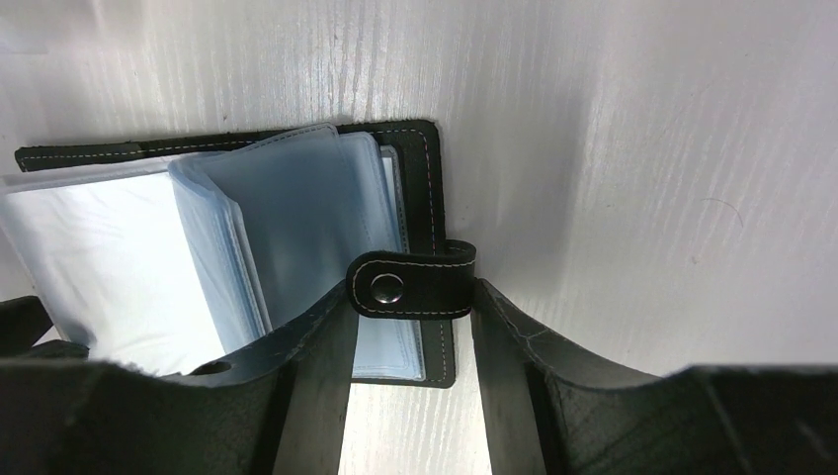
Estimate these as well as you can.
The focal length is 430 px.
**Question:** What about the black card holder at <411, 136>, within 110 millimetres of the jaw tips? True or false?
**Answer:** true

